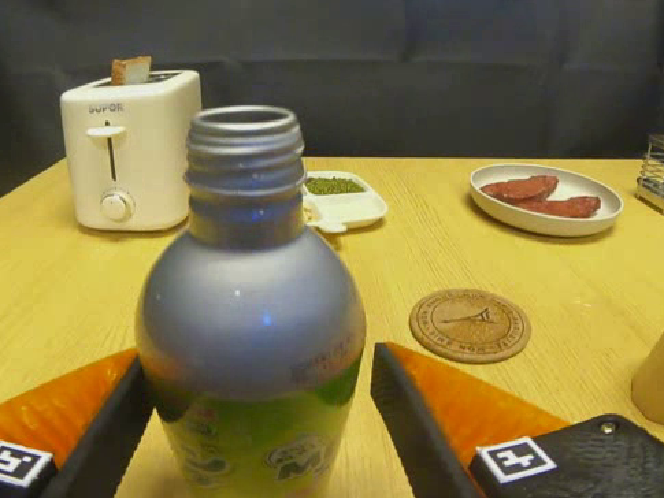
Seen from the camera, which is farther off, the white toaster at (129, 148) or the grey bottle at (249, 326)? -> the white toaster
Seen from the camera, which is farther off, the round brown coaster at (470, 324) or the spot at pixel (15, 70)? -> the spot at pixel (15, 70)
Seen from the camera, which is farther off, the spot at pixel (97, 92) or the spot at pixel (420, 108)? -> the spot at pixel (420, 108)
Seen from the camera, which is farther off, the spot at pixel (137, 397) or the spot at pixel (43, 430)? -> the spot at pixel (137, 397)
Seen from the camera, which is farther off, the spot at pixel (519, 152) or the spot at pixel (623, 230)? -> the spot at pixel (519, 152)
Based on this photo, what's the distance between the spot at pixel (15, 70) and the white toaster at (129, 148)? Measure in m. A rough figure will do. -> 0.54 meters
Please give distance of the round brown coaster at (470, 324) from the spot at pixel (623, 230). Measure in m. A rough figure will do. -> 0.29 meters
